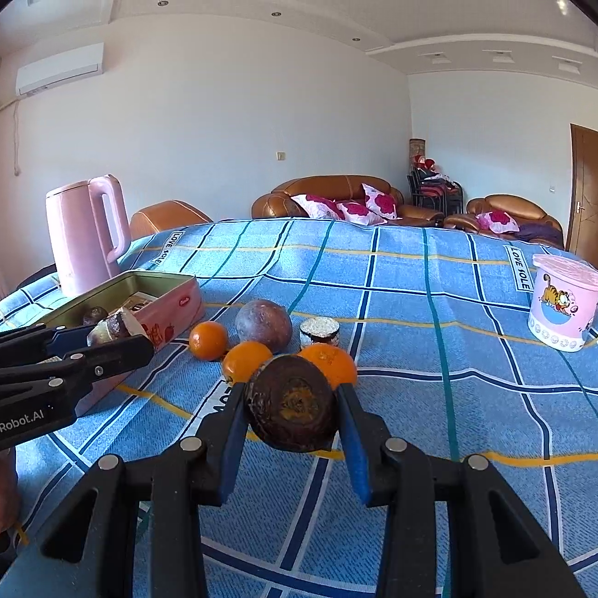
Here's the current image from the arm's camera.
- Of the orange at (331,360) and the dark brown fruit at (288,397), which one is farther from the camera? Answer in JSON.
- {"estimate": "orange"}
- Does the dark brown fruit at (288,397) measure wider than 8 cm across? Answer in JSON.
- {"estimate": false}
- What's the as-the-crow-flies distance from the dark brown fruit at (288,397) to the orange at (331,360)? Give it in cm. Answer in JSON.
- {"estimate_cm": 8.3}
